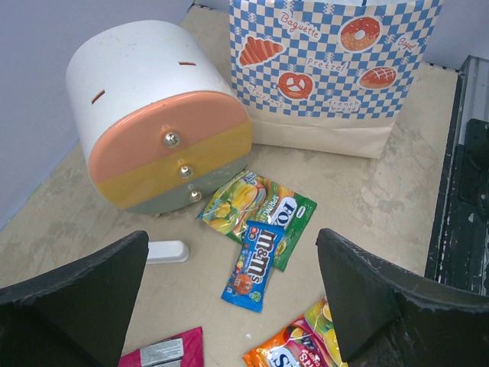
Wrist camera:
1. What's the along-axis gap between the gripper tips and the blue packet near <247, 283>, in millimetres?
roughly 119 millimetres
2. Please report the left/right offset of the green packet near <250, 196> from the gripper. Answer in millimetres.
right 13 millimetres
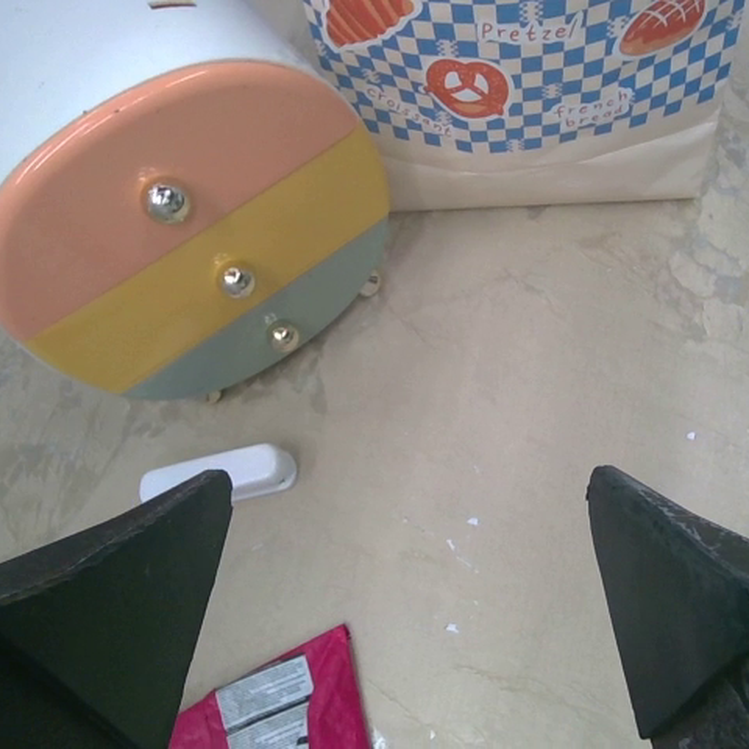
3. What's the along-axis gap between the gripper tips and the red packet near <297, 702>, in millimetres?
roughly 25 millimetres
4. Please report the left/right offset of the red packet near <297, 702> from the gripper. Answer in millimetres.
left 83 millimetres
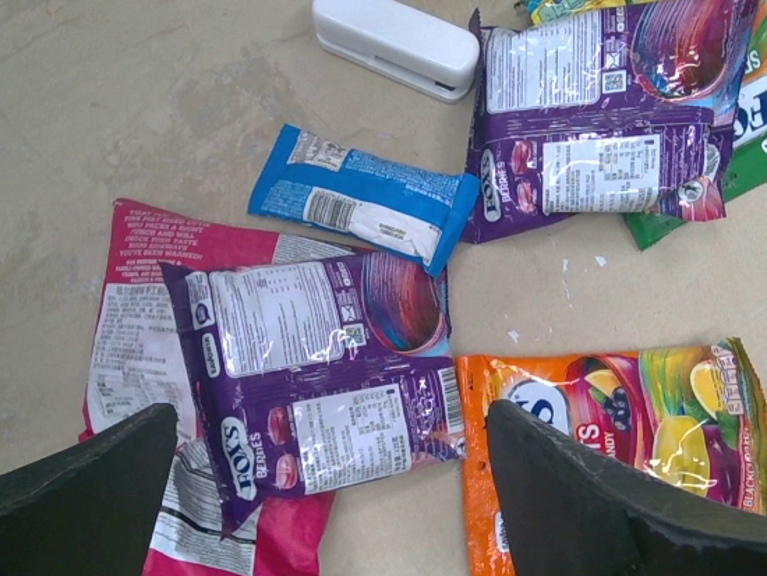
5. What's the along-axis gap between the gripper tips and the purple packet near <320, 366>, in millimetres?
roughly 93 millimetres
6. Please report the left/right offset of the orange packet near <679, 414> from the gripper. Answer in millimetres.
right 186 millimetres
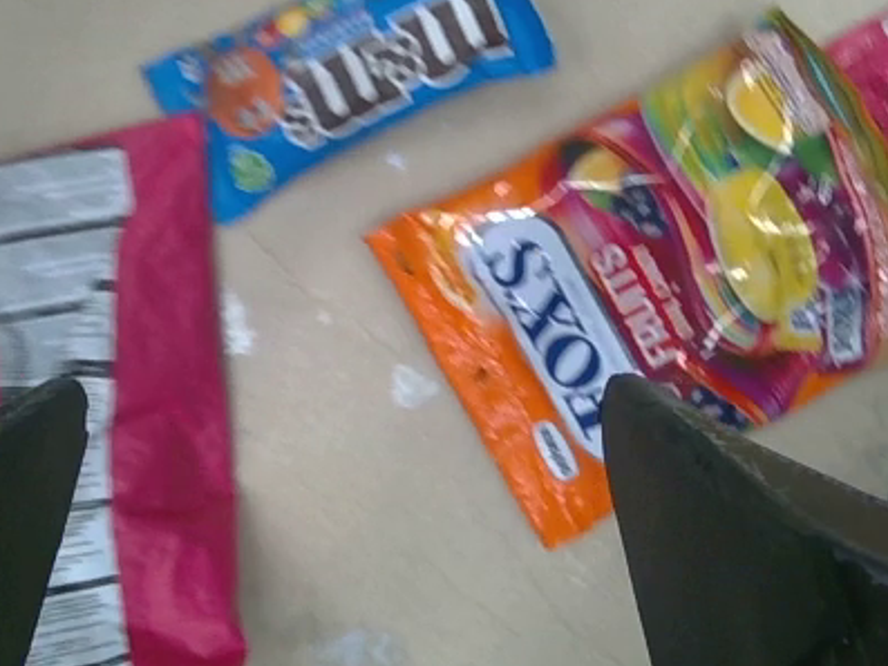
7. What's the along-axis gap between the gripper tips and the blue packet near <435, 18>, in millimetres?
roughly 170 millimetres
8. Please report the left/right offset of the blue packet near <435, 18> from the gripper. Answer in millimetres.
right 25 millimetres
